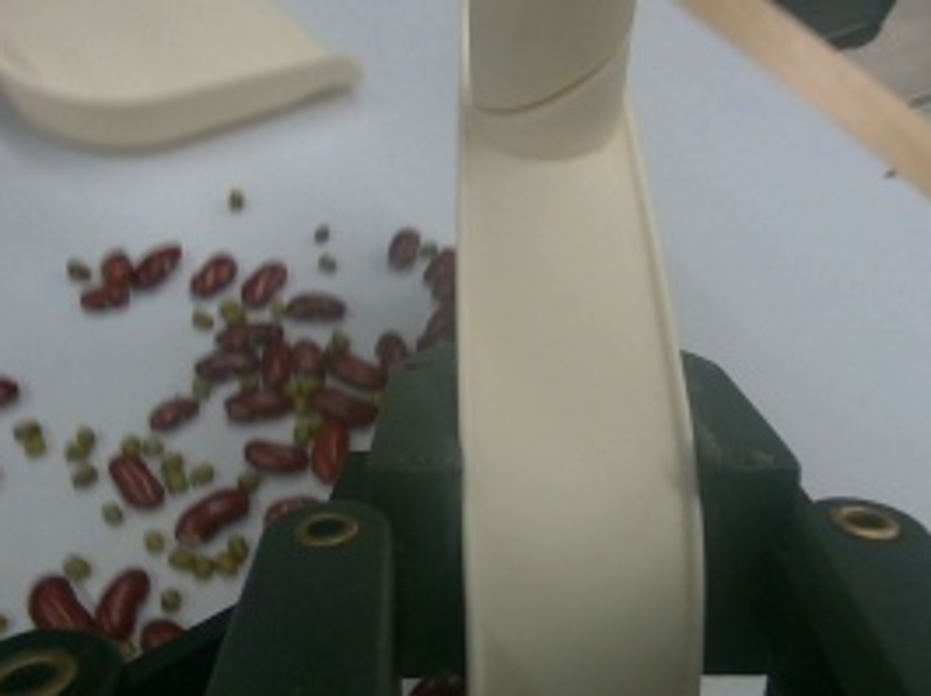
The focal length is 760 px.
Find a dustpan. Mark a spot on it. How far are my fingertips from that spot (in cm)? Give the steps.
Where the fingertips would meet: at (556, 464), depth: about 11.2 cm
Dustpan: at (582, 564), depth: about 7.7 cm
Ahead = object depth - fingertip depth = 7.7 - 11.2 = -3.5 cm
Right of the fingertips: about 0.0 cm
Down from the fingertips: about 0.8 cm
Distance = sqrt(ahead^2 + right^2 + down^2) = sqrt((-3.5)^2 + 0.0^2 + 0.8^2) = 3.6 cm
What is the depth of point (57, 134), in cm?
22.0
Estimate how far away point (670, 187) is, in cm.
27.3
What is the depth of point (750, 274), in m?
0.26
